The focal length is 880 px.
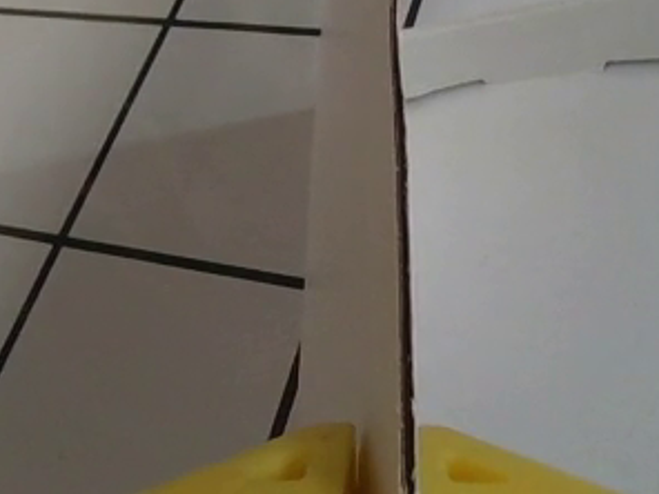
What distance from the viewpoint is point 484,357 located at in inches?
9.94

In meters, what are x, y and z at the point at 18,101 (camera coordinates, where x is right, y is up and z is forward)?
(-0.123, 0.058, 0.351)

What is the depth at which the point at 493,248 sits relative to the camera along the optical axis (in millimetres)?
267

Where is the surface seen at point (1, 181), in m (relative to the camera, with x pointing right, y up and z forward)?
(-0.123, 0.025, 0.333)

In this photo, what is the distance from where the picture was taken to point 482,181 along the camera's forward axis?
0.914 ft

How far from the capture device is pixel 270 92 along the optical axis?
319 millimetres

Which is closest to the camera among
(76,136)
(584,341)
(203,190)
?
(584,341)

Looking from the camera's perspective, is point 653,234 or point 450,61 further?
point 450,61

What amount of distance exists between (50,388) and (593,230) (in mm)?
175

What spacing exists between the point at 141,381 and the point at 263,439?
0.046 meters

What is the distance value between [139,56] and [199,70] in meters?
0.029

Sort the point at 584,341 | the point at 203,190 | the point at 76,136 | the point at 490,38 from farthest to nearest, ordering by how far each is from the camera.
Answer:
the point at 76,136 → the point at 203,190 → the point at 490,38 → the point at 584,341

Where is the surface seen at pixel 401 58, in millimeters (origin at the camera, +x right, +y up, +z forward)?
(24, 63, 290)

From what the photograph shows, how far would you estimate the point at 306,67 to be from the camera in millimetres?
319

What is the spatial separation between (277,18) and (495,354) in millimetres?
160

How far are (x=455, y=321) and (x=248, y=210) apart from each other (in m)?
0.082

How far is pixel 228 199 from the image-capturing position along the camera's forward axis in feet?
0.990

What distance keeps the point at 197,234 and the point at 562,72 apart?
0.134m

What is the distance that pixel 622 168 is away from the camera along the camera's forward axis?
26.7cm

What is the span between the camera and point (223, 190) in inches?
11.97

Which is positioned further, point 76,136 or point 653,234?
point 76,136

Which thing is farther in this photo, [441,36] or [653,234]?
[441,36]

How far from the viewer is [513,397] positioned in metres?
0.245
